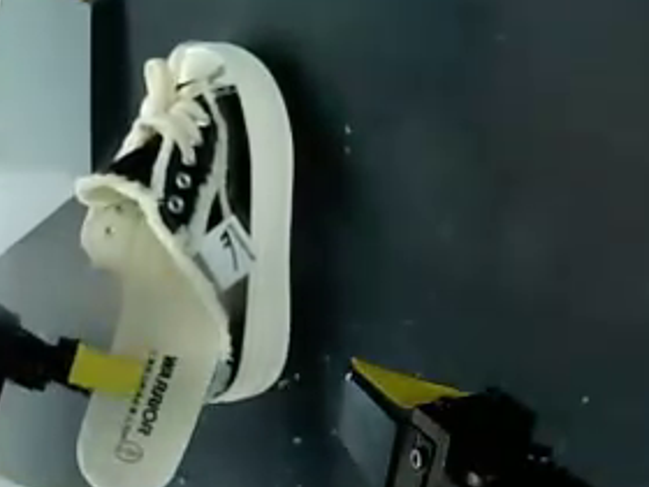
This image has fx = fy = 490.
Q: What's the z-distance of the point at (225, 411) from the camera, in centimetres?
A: Maybe 34 centimetres.
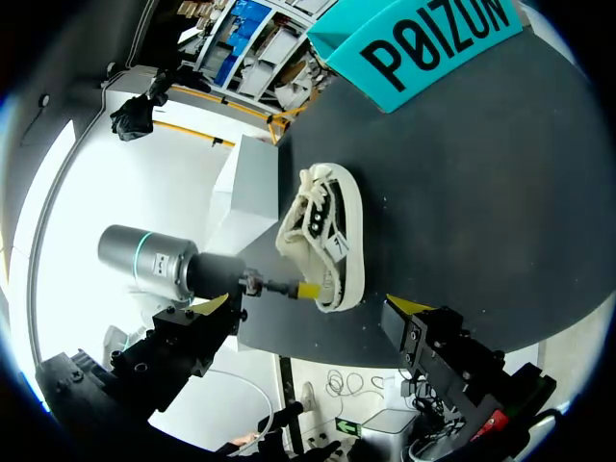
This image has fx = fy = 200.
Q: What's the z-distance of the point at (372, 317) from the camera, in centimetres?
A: Maybe 27 centimetres.
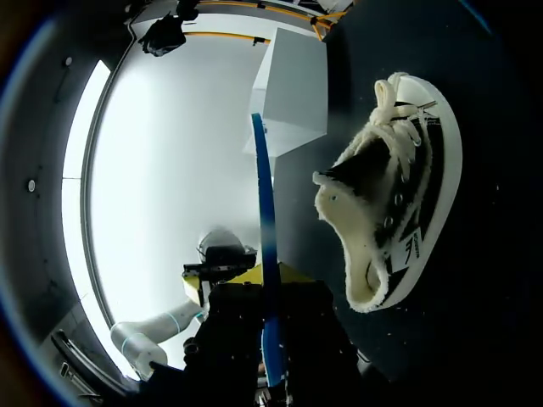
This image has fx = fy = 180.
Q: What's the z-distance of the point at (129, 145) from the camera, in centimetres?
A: Maybe 76 centimetres.
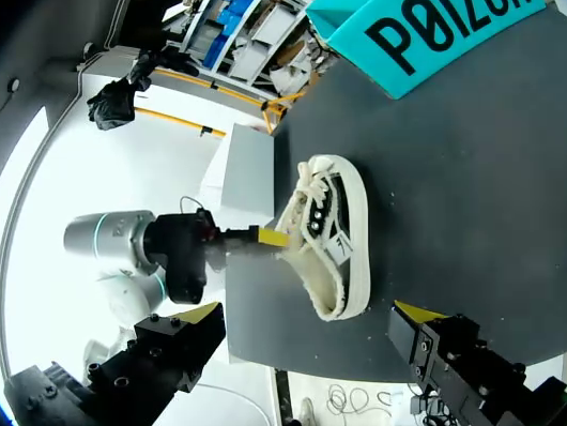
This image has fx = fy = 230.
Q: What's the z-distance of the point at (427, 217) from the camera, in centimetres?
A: Maybe 23 centimetres.
